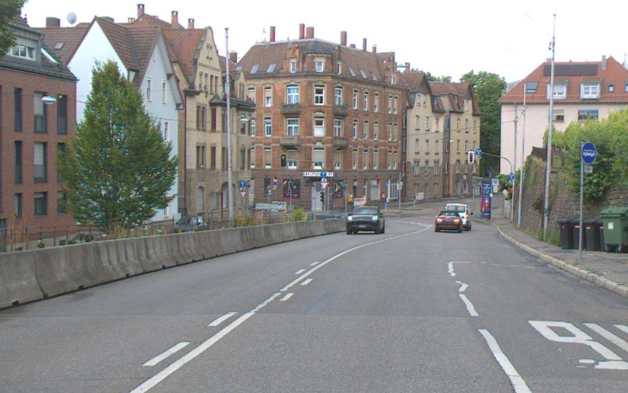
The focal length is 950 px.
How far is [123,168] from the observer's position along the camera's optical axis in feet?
118

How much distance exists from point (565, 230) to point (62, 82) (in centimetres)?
3600

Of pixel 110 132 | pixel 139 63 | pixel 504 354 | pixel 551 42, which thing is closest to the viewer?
pixel 504 354

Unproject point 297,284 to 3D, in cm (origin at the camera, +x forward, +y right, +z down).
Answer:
(1811, -30, 160)

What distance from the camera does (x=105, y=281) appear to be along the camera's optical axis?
19771 mm

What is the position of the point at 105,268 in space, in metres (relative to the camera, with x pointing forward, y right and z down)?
(20.17, -4.30, 1.43)

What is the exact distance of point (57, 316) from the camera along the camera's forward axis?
13.7 meters

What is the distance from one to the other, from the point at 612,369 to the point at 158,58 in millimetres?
67978

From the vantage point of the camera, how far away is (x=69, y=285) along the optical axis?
17874 millimetres

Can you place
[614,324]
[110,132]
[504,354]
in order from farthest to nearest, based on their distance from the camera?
[110,132] → [614,324] → [504,354]

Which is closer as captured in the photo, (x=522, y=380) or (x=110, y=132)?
(x=522, y=380)

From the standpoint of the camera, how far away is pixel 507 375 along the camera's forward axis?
837 centimetres

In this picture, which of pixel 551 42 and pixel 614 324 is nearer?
pixel 614 324

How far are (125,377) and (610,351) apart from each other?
5064 mm

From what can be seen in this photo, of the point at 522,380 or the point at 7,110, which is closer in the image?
the point at 522,380

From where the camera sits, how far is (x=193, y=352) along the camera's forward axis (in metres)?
9.79

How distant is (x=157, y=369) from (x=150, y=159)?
2829 centimetres

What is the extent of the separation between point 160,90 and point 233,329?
64.1 m

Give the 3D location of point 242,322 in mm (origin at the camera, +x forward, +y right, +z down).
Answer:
(12441, -915, 1564)

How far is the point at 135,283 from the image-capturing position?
20.1 m

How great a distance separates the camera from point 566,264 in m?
25.3

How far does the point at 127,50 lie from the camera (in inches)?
2803

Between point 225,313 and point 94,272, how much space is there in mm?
6806
